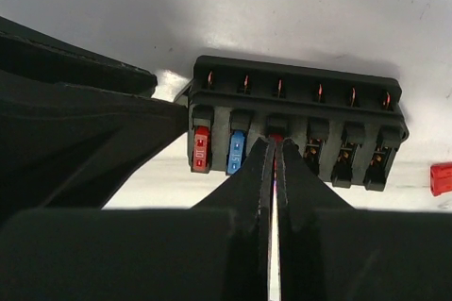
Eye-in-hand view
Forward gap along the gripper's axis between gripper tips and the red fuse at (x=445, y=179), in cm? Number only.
1.2
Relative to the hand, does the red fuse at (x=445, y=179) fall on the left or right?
right
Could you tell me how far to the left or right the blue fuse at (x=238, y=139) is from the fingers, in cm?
left 1.1
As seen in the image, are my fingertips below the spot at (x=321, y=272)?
no
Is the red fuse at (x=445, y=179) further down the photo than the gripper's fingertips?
yes
